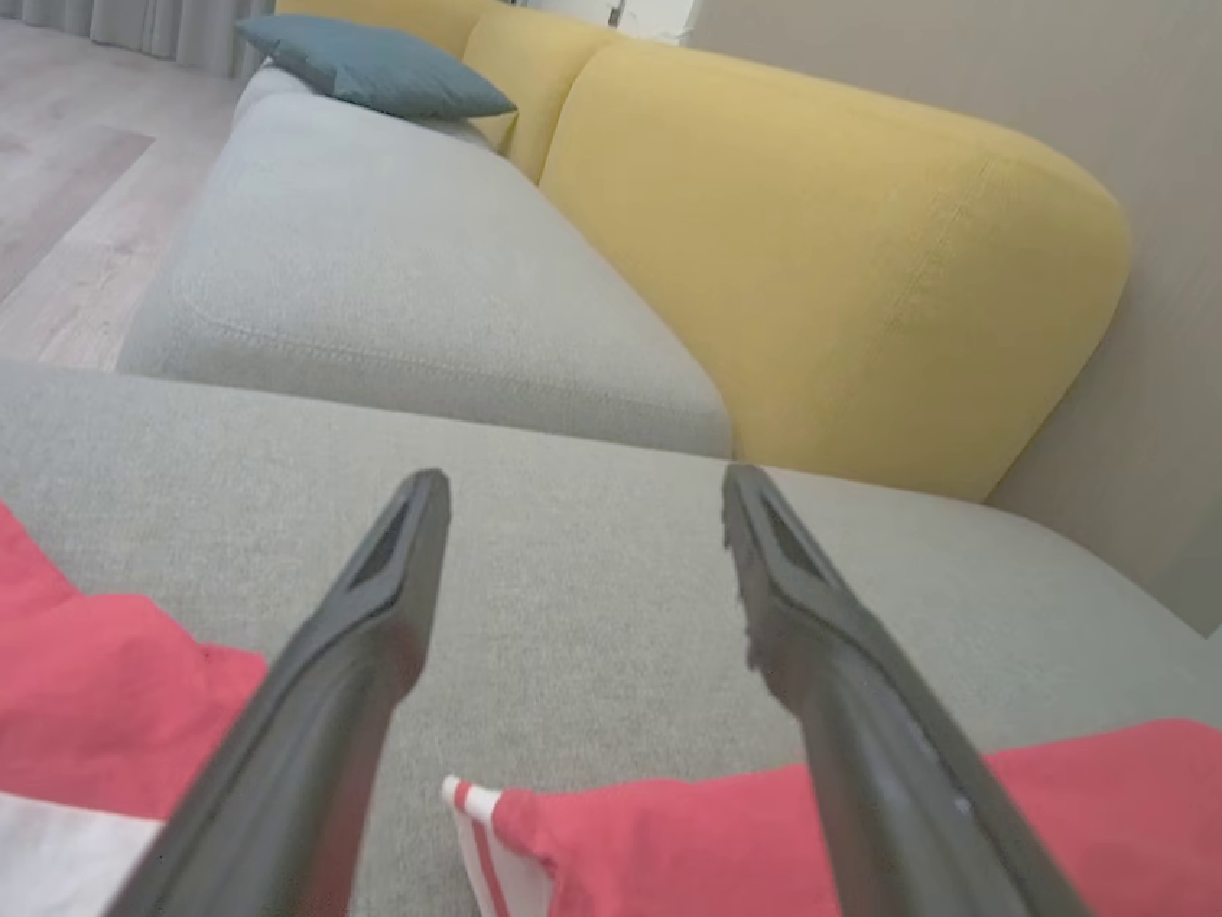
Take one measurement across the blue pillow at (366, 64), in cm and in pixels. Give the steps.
Physical size ≈ 64.6 cm
Opposite edges: (237, 28), (514, 107)
Apparent size = √((514 − 237)² + (107 − 28)²) = 288 px
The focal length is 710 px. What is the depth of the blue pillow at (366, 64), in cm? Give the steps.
Depth = focal length × physical size ÷ apparent size = 710 × 64.6 ÷ 288 = 159.3 cm
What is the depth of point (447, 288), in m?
0.67
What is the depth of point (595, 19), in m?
2.29
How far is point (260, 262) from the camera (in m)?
0.60
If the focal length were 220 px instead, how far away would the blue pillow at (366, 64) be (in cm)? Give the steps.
Depth = focal length × physical size ÷ apparent size = 220 × 64.6 ÷ 288 = 49.3 cm
